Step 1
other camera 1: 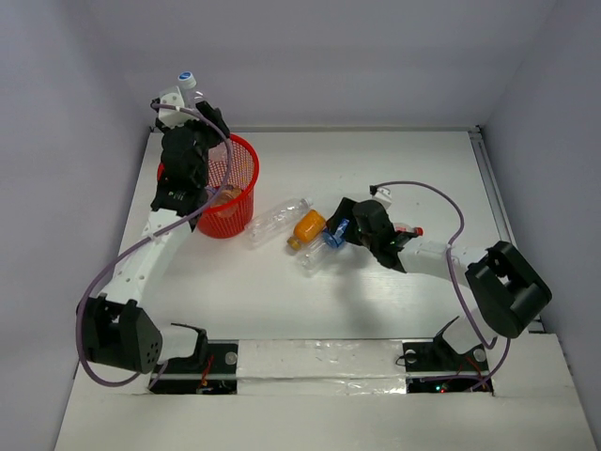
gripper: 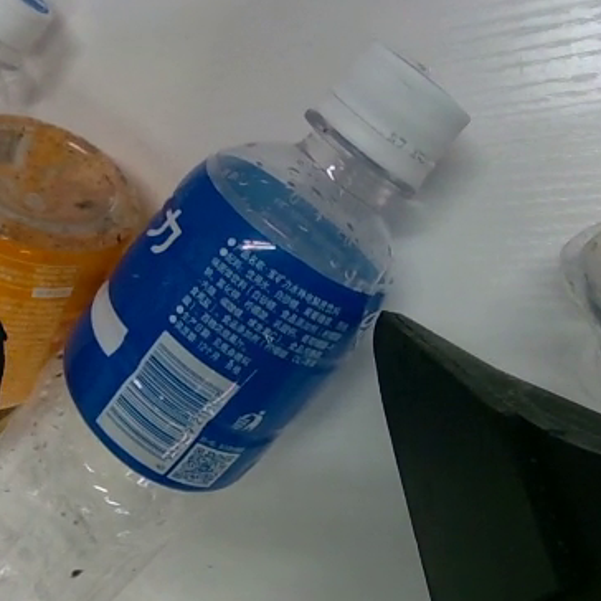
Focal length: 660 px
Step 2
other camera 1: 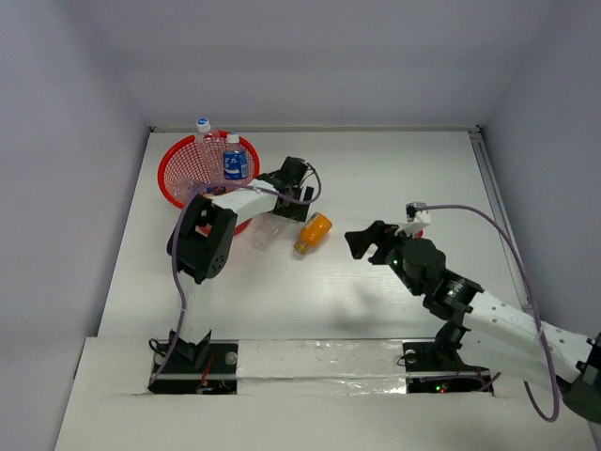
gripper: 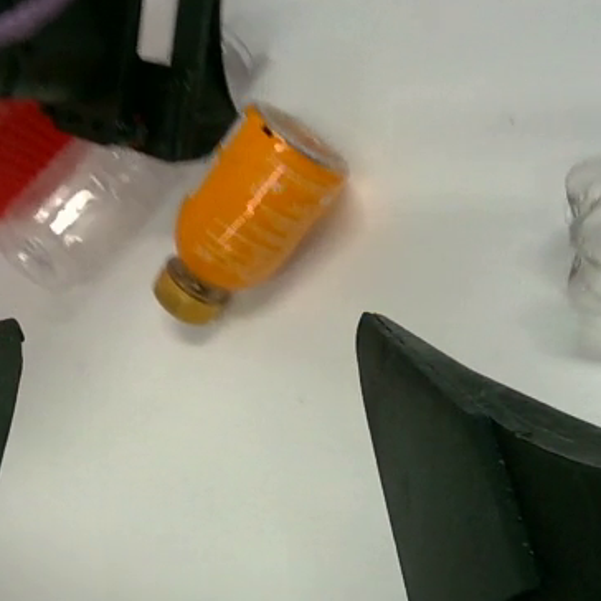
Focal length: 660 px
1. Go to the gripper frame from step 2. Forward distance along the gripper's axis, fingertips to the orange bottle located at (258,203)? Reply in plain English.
Along the gripper's pointing direction, the orange bottle located at (258,203) lies ahead of the fingertips by 0.140 m.
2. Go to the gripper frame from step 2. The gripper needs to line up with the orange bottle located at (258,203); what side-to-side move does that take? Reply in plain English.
The side-to-side move that centers the gripper on the orange bottle located at (258,203) is 0.029 m to the right.
